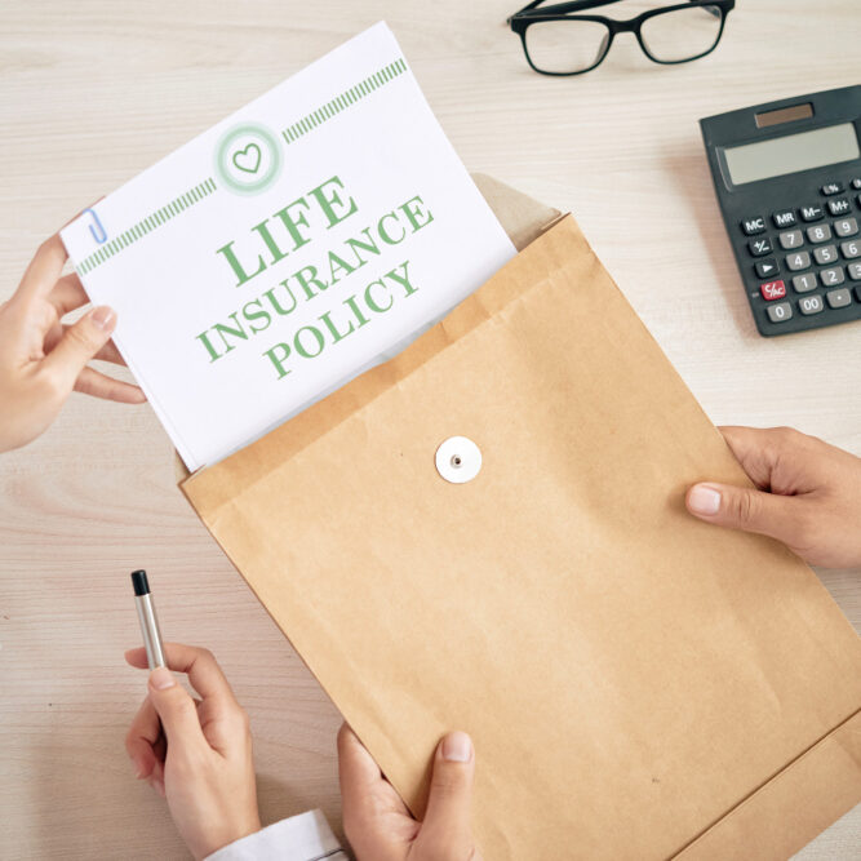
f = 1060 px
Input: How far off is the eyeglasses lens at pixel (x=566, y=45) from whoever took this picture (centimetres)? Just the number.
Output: 73.7
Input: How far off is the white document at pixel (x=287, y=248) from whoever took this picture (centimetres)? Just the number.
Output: 55.9
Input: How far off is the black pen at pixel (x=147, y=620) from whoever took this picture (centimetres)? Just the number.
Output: 58.8
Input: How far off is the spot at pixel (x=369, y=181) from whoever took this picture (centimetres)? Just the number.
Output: 56.2
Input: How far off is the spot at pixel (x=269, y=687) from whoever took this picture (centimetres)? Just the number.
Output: 67.4
